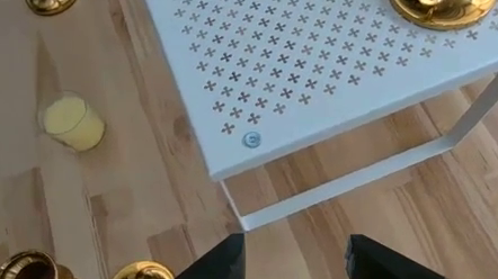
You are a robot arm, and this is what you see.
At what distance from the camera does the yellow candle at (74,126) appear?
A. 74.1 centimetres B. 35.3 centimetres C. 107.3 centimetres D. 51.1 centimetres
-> B
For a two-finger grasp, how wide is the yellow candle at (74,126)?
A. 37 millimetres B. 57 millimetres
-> B
